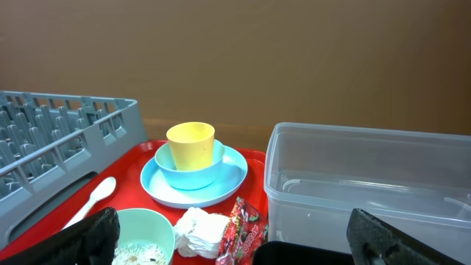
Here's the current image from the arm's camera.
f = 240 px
Hand placement for shoving the yellow cup away from the gripper: left or right side of it, from the camera's view? right
In the unaltered camera image, is the yellow cup to the right or left of the gripper? left
